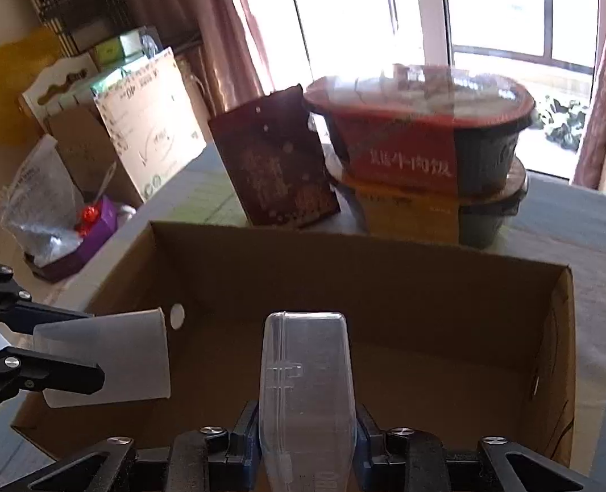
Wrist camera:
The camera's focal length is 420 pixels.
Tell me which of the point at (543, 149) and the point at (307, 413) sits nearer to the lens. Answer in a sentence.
The point at (307, 413) sits closer.
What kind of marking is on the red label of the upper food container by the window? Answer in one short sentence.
It has pale Chinese characters printed on it.
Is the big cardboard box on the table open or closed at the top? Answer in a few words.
Open at the top
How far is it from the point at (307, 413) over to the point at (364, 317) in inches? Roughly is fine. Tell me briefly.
~10 inches
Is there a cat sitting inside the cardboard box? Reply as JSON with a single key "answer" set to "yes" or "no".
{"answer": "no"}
